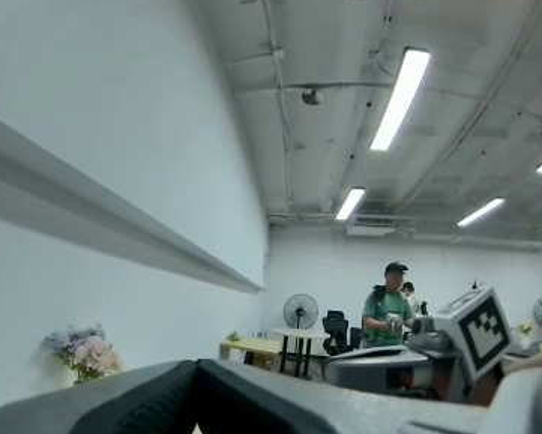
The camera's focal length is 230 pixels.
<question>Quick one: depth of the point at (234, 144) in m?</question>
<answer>around 2.14 metres</answer>
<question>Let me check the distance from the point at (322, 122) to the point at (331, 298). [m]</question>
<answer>around 3.63 metres</answer>
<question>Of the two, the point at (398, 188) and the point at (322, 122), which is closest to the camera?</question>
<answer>the point at (322, 122)</answer>
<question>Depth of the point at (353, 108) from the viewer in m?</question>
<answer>around 2.53 metres</answer>
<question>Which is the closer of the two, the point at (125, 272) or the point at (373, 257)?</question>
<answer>the point at (125, 272)</answer>
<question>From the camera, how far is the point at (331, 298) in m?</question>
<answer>around 4.96 metres</answer>
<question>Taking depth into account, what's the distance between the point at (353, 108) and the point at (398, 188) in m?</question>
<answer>around 2.62 metres</answer>
